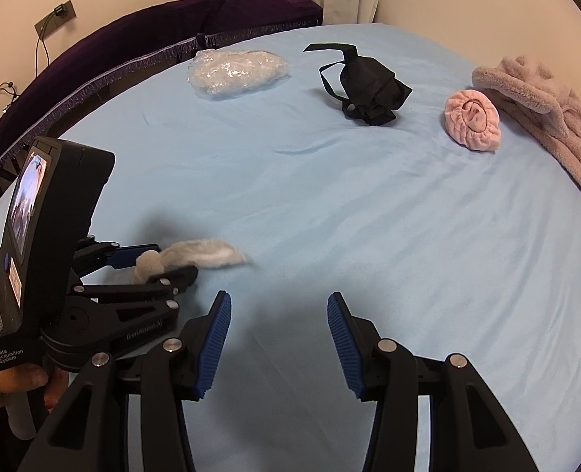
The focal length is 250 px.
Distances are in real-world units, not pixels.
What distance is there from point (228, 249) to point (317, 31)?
0.665 meters

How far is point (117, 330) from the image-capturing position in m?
0.090

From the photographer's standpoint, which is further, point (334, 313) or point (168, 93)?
point (168, 93)

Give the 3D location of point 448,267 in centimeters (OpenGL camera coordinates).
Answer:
(14.1, -2.8, -18.9)

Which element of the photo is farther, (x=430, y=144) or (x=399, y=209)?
(x=430, y=144)

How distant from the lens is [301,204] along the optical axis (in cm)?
22.7

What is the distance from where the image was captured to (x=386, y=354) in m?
0.074

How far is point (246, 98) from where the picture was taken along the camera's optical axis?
1.067ft

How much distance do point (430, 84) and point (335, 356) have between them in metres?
0.477

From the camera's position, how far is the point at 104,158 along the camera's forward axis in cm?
7.7

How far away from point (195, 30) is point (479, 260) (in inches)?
34.13

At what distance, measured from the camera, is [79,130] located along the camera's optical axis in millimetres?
367

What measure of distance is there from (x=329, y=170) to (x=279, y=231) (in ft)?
0.277

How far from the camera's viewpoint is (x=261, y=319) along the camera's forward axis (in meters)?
0.181

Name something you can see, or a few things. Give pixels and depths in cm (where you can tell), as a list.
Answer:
- fuzzy pink garment [543,108]
- clear plastic bag [237,71]
- dark purple headboard [156,34]
- rolled pink cloth [472,120]: 22.5 cm
- small lit screen [26,201]

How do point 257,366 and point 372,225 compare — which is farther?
point 372,225

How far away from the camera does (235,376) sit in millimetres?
160

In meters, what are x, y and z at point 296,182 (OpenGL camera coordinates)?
(0.006, 0.052, -0.240)
